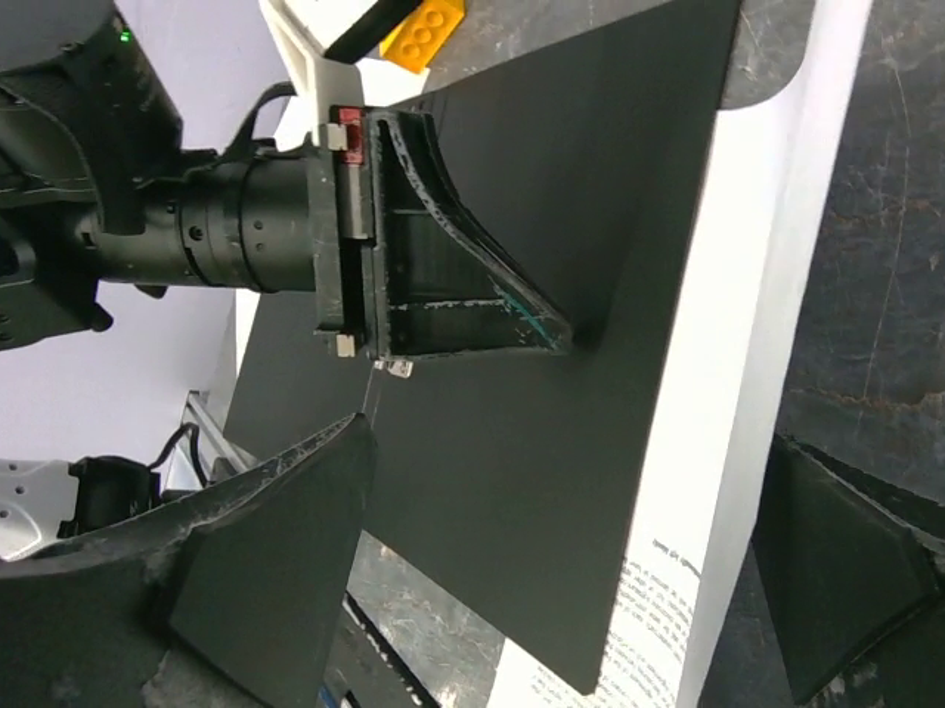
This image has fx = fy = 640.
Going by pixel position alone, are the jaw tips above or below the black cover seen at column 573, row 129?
In the shot, the jaw tips are below the black cover seen at column 573, row 129.

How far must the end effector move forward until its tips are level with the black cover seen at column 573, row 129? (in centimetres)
It's 22 centimetres.

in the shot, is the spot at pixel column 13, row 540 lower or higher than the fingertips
In the shot, the spot at pixel column 13, row 540 appears lower than the fingertips.

